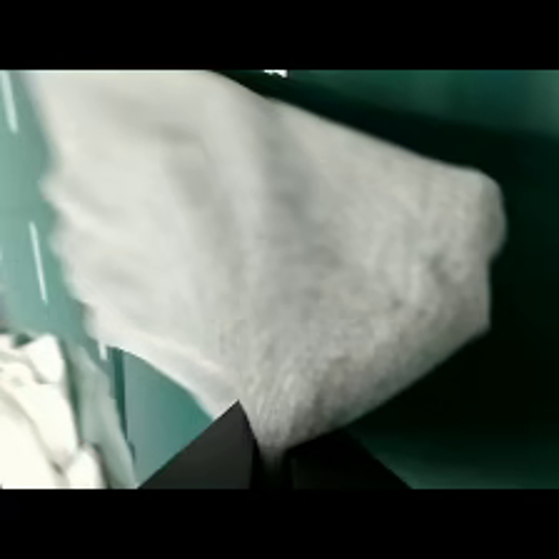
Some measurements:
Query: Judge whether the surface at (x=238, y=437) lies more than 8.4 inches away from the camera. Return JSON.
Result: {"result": false}
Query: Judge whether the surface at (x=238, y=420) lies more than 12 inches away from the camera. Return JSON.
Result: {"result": false}
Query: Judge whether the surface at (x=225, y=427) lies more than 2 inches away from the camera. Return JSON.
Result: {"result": true}
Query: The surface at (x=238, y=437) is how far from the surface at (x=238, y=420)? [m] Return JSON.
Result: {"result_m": 0.010}
